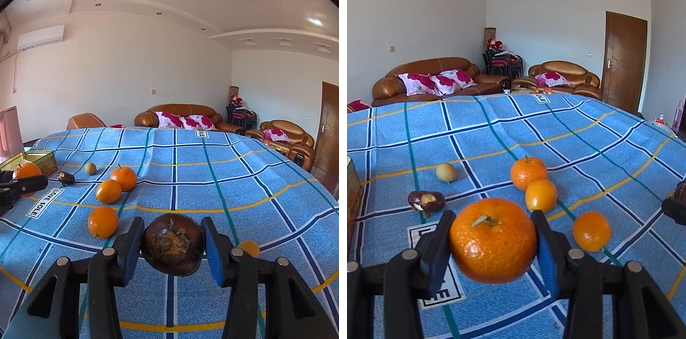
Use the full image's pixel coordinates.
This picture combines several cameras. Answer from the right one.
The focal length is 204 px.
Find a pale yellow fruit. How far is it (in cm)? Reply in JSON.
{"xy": [446, 172], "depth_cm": 26.5}
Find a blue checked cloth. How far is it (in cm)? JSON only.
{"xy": [565, 123], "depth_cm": 42.0}
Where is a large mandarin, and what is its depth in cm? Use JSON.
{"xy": [494, 239], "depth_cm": 8.5}
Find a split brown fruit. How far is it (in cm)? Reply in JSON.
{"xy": [426, 201], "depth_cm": 20.1}
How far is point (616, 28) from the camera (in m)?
2.790
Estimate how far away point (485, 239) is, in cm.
8.5
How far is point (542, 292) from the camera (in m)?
0.140
